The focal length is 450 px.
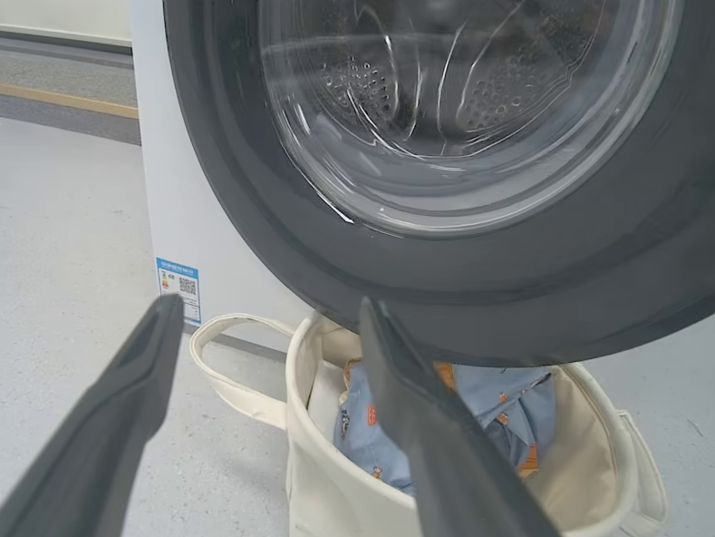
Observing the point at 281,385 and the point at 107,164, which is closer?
the point at 281,385

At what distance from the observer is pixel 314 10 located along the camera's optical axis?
415 mm

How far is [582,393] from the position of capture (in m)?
0.465

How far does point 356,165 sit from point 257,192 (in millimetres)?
110

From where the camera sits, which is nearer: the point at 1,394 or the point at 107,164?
the point at 1,394

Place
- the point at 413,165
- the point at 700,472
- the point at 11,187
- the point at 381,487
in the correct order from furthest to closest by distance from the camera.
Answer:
1. the point at 11,187
2. the point at 700,472
3. the point at 413,165
4. the point at 381,487

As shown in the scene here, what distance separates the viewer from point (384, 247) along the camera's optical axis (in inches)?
18.13

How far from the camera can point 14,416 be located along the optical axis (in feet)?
1.721

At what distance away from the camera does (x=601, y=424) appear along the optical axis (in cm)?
43.3

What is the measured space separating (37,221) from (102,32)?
2.905 ft

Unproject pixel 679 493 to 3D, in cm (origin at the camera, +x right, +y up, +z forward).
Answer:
(42.0, -29.5, 63.6)

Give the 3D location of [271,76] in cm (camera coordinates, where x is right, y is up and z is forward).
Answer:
(-8.7, 19.5, 44.1)

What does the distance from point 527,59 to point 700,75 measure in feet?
0.403

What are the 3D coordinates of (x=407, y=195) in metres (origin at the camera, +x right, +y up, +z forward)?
(0.051, 0.075, 0.476)

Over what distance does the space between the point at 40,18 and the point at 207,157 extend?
1.523 meters

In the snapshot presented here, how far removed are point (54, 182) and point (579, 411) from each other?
3.792ft

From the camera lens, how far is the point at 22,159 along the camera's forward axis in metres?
1.057

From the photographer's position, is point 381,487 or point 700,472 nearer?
point 381,487

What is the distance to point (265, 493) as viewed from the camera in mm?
518

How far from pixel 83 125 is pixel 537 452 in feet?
4.543

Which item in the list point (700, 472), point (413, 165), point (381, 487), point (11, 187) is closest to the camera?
point (381, 487)

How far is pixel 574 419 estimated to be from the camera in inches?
18.18

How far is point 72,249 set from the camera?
0.814m
